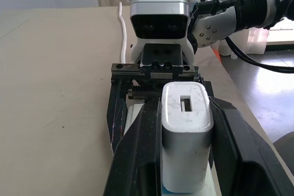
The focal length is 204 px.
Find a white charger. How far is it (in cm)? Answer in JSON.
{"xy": [186, 142], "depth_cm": 8.4}
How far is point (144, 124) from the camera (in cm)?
7.6
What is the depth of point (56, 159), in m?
0.168
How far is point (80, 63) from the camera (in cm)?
30.6
